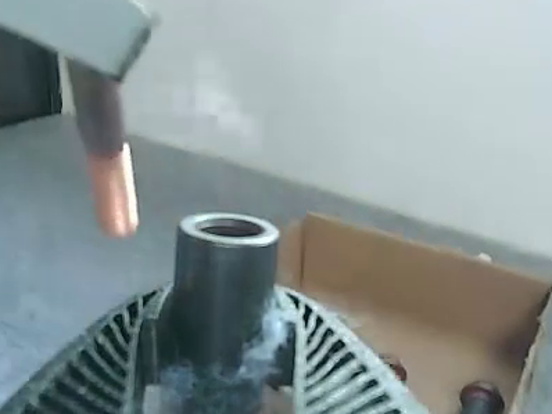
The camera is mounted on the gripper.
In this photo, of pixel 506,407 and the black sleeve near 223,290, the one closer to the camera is the black sleeve near 223,290.
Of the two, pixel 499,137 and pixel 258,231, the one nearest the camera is pixel 258,231.
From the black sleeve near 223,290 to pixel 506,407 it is 26 centimetres.
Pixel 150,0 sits 61 centimetres from the camera.
